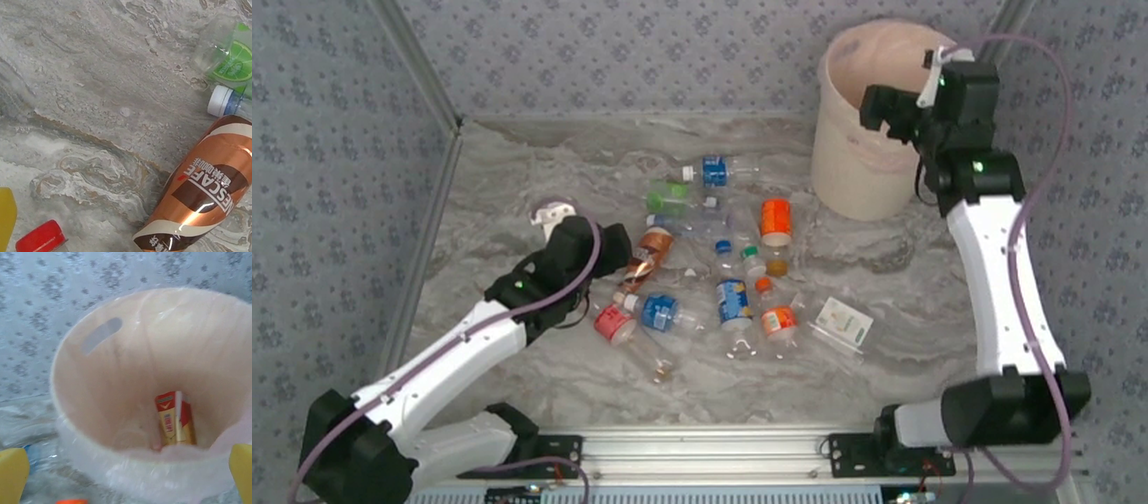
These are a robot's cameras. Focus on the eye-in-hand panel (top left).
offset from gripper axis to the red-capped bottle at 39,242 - Left: 2.9 in, down: 3.6 in.
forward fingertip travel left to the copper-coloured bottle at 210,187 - 3.8 in.
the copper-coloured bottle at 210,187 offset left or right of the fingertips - Right: 1.7 in.
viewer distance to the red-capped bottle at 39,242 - 7.2 in.
